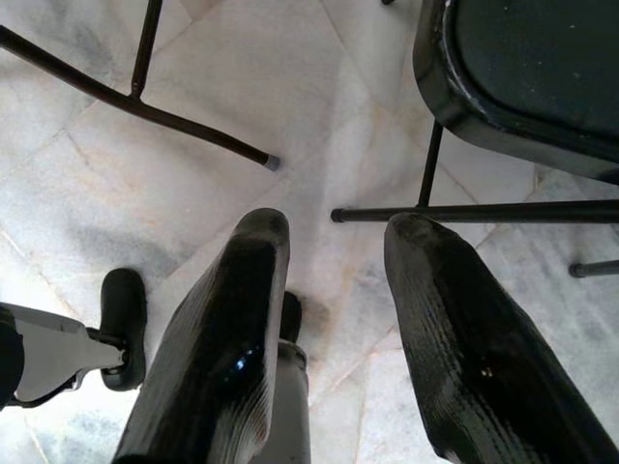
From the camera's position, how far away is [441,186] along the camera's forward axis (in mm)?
711

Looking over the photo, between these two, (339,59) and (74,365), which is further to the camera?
(339,59)

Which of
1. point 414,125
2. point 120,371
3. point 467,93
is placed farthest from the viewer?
point 414,125

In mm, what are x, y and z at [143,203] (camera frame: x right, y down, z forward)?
(-286, -42, 671)

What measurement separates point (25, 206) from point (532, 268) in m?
0.899

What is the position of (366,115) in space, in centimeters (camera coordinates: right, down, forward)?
(10.1, -20.2, 70.2)

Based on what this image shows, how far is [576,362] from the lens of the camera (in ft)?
2.254

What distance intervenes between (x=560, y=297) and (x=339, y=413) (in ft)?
1.456

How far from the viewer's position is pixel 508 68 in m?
0.275

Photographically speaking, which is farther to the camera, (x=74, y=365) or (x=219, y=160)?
(x=219, y=160)

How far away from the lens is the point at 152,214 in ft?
2.197

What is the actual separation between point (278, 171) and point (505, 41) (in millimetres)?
455

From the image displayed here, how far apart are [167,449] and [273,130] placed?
0.655 m

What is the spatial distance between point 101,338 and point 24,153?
0.381 metres

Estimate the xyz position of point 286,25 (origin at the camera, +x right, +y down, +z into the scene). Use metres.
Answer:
(-0.043, -0.371, 0.715)

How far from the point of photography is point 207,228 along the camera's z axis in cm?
66.9

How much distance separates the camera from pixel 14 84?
2.263ft

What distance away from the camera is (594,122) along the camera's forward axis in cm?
27.5

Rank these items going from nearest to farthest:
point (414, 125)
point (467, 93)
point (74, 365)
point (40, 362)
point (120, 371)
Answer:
1. point (467, 93)
2. point (40, 362)
3. point (74, 365)
4. point (120, 371)
5. point (414, 125)

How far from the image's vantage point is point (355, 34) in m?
0.719

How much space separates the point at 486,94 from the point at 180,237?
0.534 metres

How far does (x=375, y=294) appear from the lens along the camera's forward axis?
67.6 centimetres
